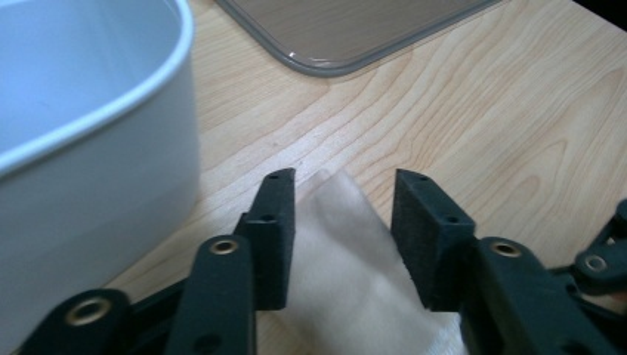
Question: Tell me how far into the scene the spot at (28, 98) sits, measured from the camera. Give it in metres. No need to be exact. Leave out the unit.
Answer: 0.12

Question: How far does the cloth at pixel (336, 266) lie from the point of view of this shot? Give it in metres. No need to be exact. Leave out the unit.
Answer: 0.12

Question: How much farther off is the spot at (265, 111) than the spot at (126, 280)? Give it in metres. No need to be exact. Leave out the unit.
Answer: 0.06

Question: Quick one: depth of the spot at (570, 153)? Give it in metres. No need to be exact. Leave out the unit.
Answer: 0.21

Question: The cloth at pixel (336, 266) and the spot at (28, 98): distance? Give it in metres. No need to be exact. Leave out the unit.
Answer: 0.13

